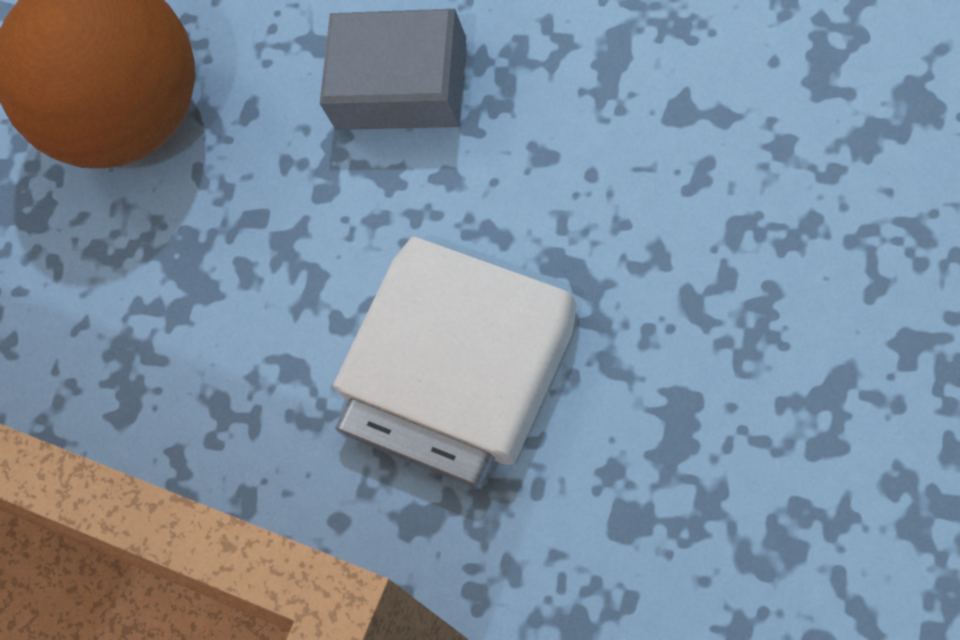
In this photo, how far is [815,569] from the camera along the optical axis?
30.1cm

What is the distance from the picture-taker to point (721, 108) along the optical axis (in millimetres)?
337

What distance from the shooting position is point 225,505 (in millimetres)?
328

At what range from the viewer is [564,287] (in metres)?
0.330

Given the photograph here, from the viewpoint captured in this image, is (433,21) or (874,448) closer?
(874,448)

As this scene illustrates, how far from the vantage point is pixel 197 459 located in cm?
33.3

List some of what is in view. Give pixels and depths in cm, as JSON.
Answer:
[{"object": "block", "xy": [393, 69], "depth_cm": 33.8}]

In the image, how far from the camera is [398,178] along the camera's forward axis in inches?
13.62

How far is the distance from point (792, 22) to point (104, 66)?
146 mm

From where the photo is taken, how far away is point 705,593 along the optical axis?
0.303 m

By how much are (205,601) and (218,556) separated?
7.8 cm

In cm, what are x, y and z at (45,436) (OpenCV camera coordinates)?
(-9.4, 2.5, 34.1)

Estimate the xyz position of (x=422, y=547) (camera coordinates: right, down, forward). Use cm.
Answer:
(-1.2, 4.6, 31.7)

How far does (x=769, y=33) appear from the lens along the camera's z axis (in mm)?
341

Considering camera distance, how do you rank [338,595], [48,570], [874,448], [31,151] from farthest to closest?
[31,151], [48,570], [874,448], [338,595]

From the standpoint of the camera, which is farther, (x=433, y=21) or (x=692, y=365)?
(x=433, y=21)

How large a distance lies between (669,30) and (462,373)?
0.091 metres
